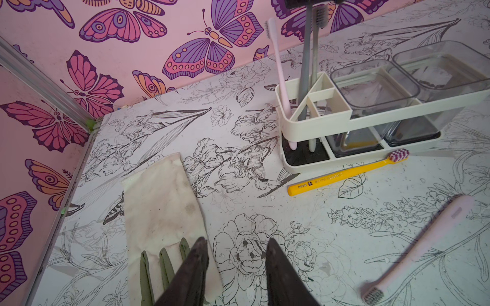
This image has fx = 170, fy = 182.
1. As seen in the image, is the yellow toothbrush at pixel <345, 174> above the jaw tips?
yes
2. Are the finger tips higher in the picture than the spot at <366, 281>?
yes
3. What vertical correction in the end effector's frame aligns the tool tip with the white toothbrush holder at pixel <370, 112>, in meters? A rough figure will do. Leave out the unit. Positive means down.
-0.03
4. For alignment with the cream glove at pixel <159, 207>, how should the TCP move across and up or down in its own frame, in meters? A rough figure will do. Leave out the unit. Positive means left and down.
(0.13, 0.13)
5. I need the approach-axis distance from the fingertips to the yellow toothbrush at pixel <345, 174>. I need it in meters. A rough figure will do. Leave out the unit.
0.15
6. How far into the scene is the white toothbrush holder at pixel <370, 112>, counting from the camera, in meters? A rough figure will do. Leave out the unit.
0.20
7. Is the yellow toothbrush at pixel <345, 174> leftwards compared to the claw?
no
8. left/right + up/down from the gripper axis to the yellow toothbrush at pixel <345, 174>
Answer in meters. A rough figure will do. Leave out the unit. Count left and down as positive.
(-0.16, 0.06)
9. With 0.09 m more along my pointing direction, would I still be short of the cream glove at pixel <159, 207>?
yes
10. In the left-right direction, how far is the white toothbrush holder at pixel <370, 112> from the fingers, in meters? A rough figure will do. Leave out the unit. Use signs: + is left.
-0.16
